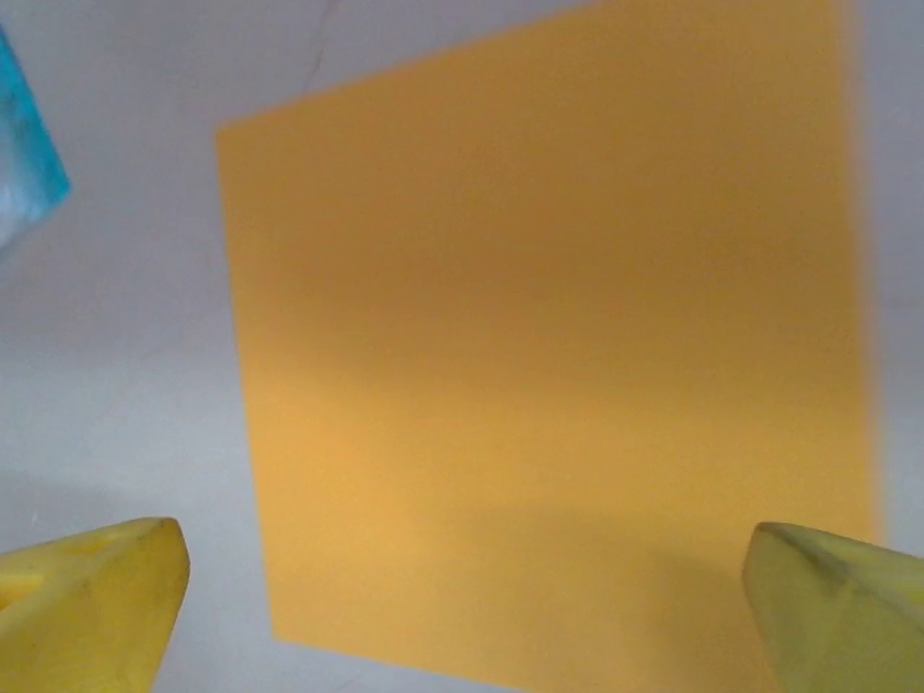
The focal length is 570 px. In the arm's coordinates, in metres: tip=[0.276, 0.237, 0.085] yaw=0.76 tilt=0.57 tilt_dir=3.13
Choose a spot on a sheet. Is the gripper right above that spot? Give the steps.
Sheet: at (549, 332)
Where the gripper would land: (577, 446)
Error right in the image ≈ -0.009 m
Error up in the image ≈ 0.032 m
Image right, in the arm's axes = (cos(yaw), sin(yaw)) = (cos(0.76), sin(0.76)) = (0.725, 0.689)
Image up, in the arm's axes = (-sin(yaw), cos(yaw)) = (-0.689, 0.725)
Move = error right × image right + error up × image up = -0.009 × (0.725, 0.689) + 0.032 × (-0.689, 0.725) = (-0.029, 0.017) m
New position = tip + move = (0.276, 0.237) + (-0.029, 0.017) = (0.247, 0.254) m
Distance to move = √((-0.029)² + 0.017²) = 0.034 m
Lined up (within 0.02 m)? 0.034 ≥ 0.02, so no
